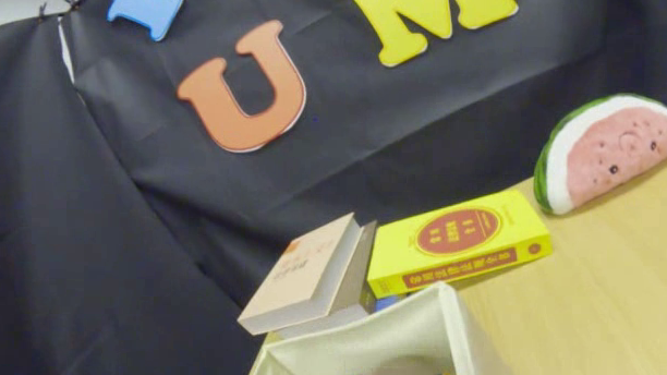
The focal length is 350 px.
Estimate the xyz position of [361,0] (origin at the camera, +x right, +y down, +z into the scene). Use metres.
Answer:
(0.036, -0.505, 0.712)

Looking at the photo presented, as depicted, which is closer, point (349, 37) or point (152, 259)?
point (349, 37)

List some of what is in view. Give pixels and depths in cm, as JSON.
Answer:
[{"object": "storage box", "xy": [399, 337], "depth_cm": 25.0}]

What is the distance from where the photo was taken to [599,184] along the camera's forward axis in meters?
0.42

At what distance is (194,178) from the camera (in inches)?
36.38

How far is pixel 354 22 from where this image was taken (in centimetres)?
73.6

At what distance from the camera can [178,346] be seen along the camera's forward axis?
0.81 meters

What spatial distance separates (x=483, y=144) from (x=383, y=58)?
328 millimetres

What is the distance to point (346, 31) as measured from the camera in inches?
29.41

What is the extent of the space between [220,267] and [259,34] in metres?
0.76

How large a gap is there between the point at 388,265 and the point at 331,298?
0.10m

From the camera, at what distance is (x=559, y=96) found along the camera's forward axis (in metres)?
0.68

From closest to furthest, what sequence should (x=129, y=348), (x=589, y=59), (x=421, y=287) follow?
(x=421, y=287) → (x=589, y=59) → (x=129, y=348)

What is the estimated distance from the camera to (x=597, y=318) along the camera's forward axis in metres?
0.27

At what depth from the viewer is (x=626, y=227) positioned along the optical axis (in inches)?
14.28

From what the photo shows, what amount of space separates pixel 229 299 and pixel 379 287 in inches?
27.21

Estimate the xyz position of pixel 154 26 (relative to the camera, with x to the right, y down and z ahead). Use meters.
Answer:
(-0.557, -0.546, 0.818)
